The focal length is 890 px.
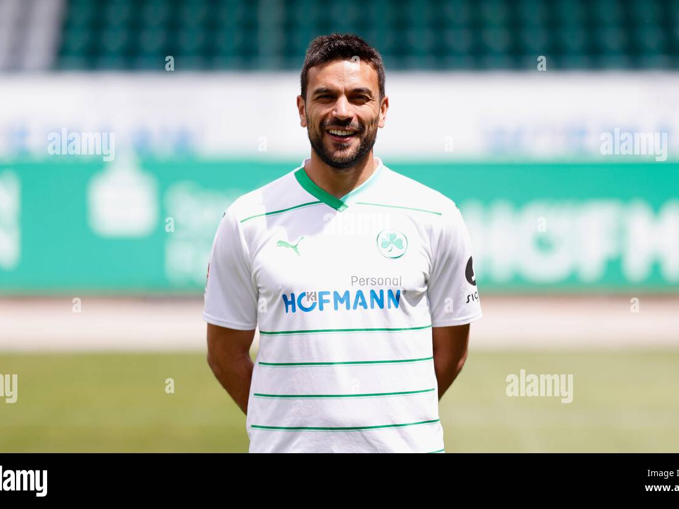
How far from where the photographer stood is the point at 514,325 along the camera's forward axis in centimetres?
1091

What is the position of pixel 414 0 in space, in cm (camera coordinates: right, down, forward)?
(124, -421, 1467)

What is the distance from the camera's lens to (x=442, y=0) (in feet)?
48.1

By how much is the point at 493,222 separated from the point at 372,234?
30.0ft

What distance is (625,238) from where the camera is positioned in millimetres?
11198

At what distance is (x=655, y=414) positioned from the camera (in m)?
6.74

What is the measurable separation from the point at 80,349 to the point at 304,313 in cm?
809

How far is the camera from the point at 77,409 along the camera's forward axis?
23.1 ft

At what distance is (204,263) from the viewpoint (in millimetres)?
11097

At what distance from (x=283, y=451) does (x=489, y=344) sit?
775cm

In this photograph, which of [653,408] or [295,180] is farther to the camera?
[653,408]

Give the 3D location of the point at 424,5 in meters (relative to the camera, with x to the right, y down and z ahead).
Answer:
(1.40, -4.10, 14.57)

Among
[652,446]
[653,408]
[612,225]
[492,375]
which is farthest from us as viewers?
[612,225]

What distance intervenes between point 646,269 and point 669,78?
8.27 ft

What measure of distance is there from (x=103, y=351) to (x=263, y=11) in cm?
701

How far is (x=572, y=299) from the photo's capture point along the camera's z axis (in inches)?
453

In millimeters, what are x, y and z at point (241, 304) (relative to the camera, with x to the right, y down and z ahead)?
(-281, 144, 2549)

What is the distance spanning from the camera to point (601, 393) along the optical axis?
7.45 meters

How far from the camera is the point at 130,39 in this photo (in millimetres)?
14451

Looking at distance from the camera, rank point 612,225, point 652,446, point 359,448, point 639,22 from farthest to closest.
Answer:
1. point 639,22
2. point 612,225
3. point 652,446
4. point 359,448

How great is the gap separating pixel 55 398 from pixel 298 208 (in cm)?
563

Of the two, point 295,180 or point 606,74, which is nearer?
point 295,180

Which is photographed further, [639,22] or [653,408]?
[639,22]
